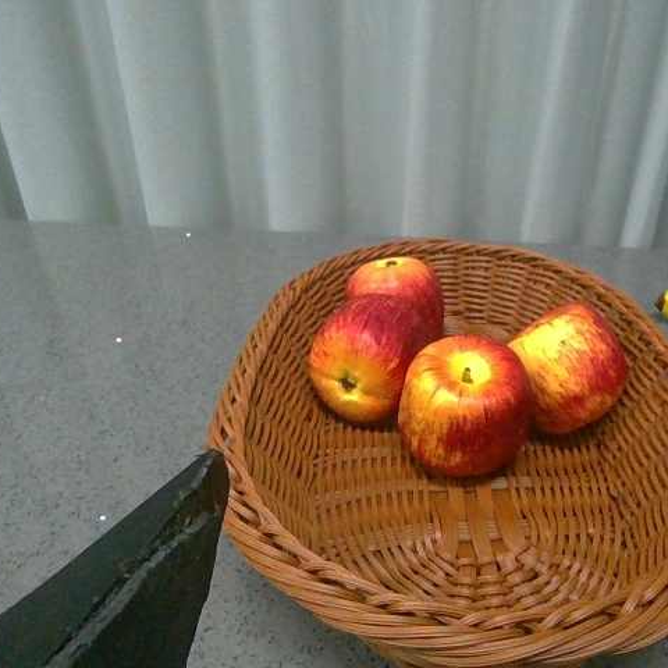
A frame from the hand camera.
In 3D, how far are the fingertips from the basket @ (256, 419)?
=> ~17.8 cm.
